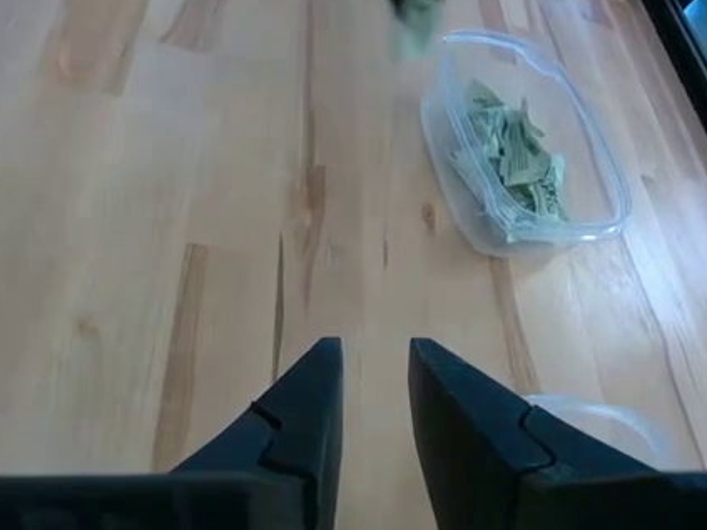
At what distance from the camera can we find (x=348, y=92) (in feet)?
1.111

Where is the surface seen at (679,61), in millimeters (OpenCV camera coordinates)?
(301, -188, 511)

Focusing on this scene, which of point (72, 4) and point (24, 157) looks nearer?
point (24, 157)

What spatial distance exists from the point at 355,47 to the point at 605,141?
0.199 metres

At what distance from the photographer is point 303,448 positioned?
63 mm

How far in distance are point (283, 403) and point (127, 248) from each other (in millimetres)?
185

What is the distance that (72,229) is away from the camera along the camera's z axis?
23.1 cm

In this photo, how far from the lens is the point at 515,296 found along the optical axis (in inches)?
11.82

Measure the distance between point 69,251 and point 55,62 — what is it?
0.113m

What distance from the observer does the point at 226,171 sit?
275mm

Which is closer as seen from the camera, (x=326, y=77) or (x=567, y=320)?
(x=567, y=320)

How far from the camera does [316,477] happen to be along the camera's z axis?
0.062m

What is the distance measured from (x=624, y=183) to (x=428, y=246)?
0.185 metres

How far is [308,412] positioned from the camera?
0.239 feet

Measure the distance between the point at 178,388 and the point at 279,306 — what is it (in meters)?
0.058

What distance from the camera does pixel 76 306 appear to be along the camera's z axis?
0.215 m

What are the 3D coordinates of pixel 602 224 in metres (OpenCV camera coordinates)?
(0.137, -0.022, 0.303)

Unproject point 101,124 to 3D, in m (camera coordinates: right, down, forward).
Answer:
(-0.124, -0.069, 0.264)

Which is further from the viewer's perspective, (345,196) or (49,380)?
(345,196)

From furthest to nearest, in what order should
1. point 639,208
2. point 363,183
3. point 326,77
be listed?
point 639,208 → point 326,77 → point 363,183

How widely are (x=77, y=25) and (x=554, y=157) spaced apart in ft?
0.934

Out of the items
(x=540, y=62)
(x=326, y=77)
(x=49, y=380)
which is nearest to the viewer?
(x=49, y=380)

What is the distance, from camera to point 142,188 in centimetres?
25.4
